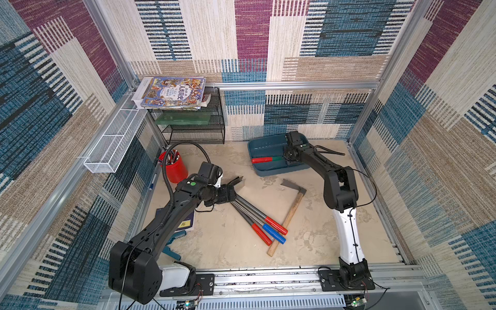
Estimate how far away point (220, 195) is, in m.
0.722
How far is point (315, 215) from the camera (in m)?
0.934
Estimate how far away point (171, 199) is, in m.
0.515
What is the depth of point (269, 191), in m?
1.030
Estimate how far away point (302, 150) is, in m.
0.791
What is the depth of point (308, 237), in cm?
86.3
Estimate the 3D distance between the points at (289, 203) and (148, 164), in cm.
79.8
